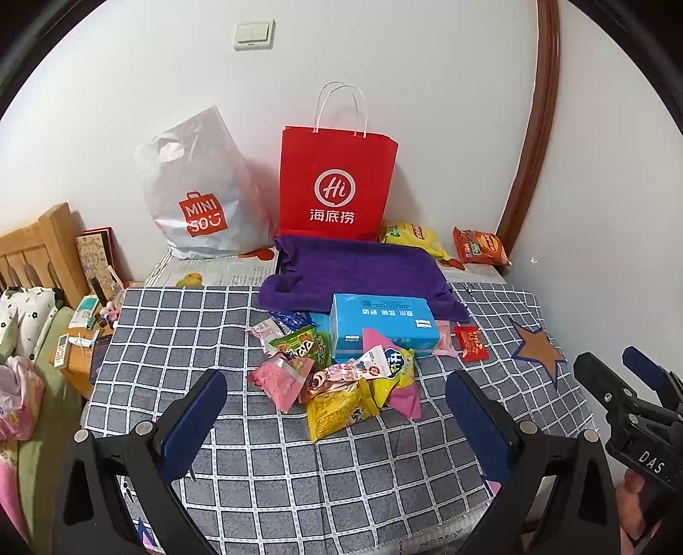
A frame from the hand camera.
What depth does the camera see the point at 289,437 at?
About 273 mm
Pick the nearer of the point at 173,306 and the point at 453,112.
The point at 173,306
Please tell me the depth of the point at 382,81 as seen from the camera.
About 452 mm
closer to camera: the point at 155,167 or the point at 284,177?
The point at 155,167
